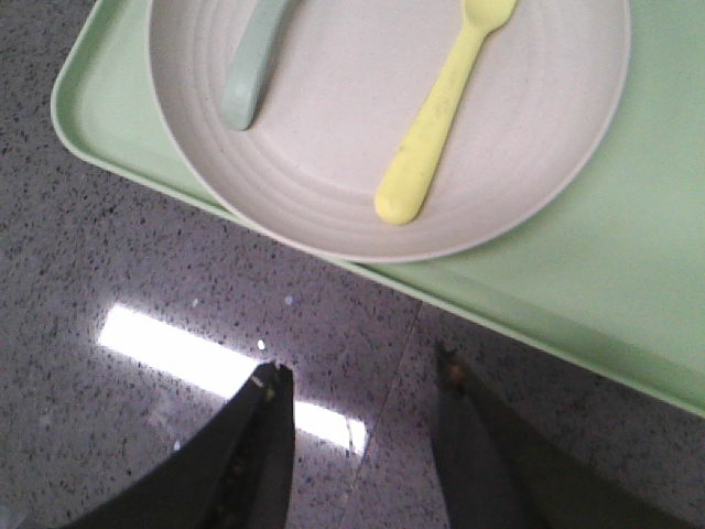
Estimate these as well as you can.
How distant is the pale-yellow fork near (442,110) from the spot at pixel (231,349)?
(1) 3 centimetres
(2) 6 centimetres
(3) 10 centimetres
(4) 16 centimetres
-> (4)
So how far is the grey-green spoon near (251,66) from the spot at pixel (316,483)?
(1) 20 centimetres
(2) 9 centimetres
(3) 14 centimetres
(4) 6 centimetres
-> (1)
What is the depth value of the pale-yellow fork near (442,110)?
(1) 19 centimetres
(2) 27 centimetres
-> (2)
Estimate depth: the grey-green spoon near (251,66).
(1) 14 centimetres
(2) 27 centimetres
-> (2)
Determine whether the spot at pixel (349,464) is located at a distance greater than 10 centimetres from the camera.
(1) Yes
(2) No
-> (1)
